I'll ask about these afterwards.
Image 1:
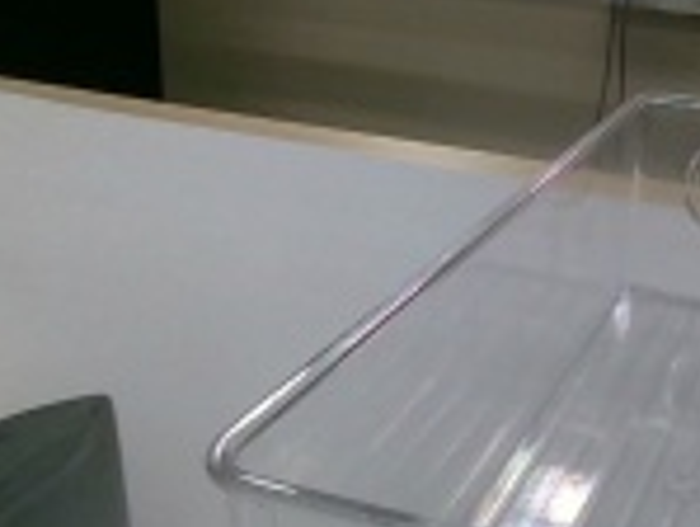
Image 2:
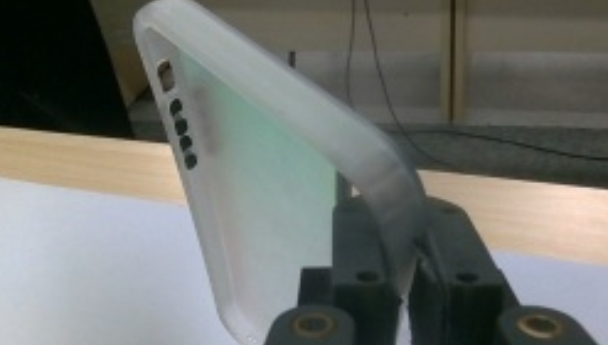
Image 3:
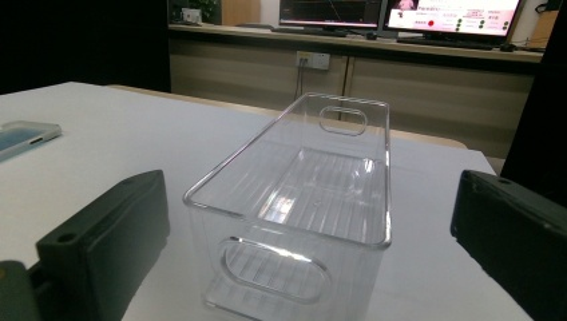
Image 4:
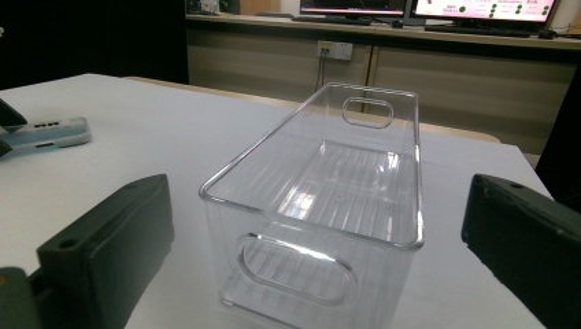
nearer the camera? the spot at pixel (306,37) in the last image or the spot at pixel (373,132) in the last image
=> The spot at pixel (373,132) in the last image.
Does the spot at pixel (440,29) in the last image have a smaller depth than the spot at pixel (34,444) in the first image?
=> Nope.
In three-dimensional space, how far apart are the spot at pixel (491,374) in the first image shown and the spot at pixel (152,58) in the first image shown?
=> 134.6 cm.
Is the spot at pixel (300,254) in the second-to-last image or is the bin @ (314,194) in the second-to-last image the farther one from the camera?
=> The bin @ (314,194) in the second-to-last image.
